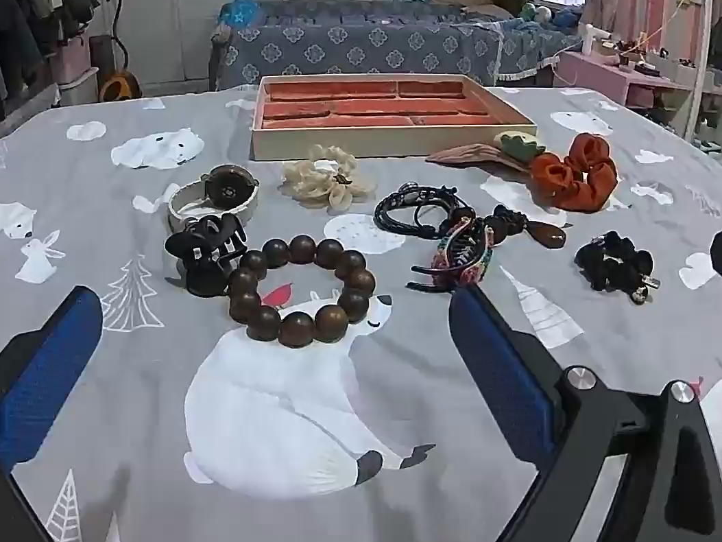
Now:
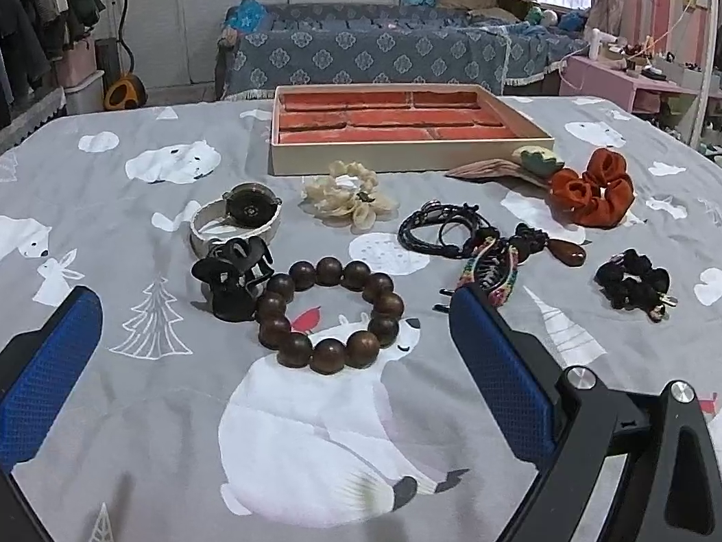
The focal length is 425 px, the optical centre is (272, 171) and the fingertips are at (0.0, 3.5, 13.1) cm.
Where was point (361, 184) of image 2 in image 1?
[339, 168]
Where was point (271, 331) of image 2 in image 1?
[241, 304]
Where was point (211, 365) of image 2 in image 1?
[181, 337]
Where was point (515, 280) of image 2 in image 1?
[490, 259]
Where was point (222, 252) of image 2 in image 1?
[196, 228]
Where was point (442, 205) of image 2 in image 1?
[420, 187]
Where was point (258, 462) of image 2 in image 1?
[222, 431]
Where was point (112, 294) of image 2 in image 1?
[92, 273]
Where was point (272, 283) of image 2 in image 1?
[245, 259]
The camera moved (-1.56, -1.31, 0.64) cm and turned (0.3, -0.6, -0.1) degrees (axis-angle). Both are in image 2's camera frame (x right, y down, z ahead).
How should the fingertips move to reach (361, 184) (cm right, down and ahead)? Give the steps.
Same point in image 1: (339, 168)
Lens distortion: too large to triangulate
Depth ≈ 37.9 cm
Right of the camera ≈ 8.1 cm
Down from the camera ≈ 1.3 cm
From the fingertips = (right, down, depth) - fingertips = (8.1, 1.3, 37.9) - (0.0, 3.5, 13.1) = (8.1, -2.2, 24.8) cm
If I closed now, would that point be between the fingertips? no
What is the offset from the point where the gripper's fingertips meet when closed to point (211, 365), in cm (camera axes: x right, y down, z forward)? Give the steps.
Same point in image 1: (181, 337)
Lens distortion: too large to triangulate
Depth ≈ 22.6 cm
Right of the camera ≈ -3.5 cm
Down from the camera ≈ 11.2 cm
From the fingertips = (right, down, depth) - fingertips = (-3.5, 11.2, 22.6) - (0.0, 3.5, 13.1) = (-3.5, 7.7, 9.5) cm
If I closed now, would that point be between the fingertips? no
